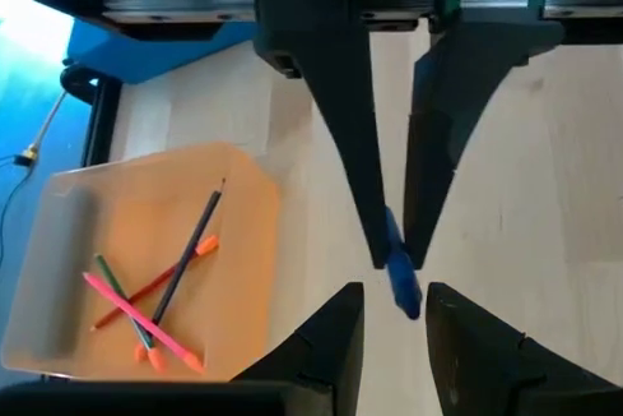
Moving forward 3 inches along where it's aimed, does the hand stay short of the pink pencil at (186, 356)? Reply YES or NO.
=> YES
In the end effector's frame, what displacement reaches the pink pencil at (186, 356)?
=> left 6.3 inches, down 6.4 inches, forward 7.8 inches
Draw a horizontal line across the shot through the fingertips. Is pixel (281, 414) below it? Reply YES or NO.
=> YES
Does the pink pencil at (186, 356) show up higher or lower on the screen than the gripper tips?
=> lower
